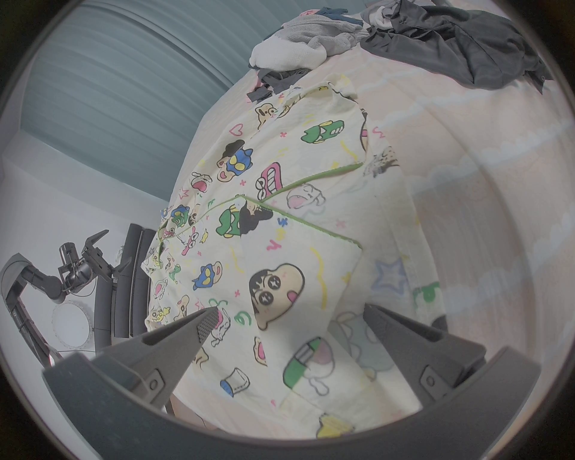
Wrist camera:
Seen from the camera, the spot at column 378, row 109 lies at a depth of 12.1 cm.
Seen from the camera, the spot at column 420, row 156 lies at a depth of 8.8 cm.
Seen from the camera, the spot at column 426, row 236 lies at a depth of 7.5 cm.
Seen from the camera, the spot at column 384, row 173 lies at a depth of 10.3 cm.
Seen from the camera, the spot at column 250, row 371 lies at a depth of 11.0 cm.
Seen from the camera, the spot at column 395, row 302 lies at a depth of 7.5 cm.
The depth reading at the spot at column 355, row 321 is 8.4 cm.
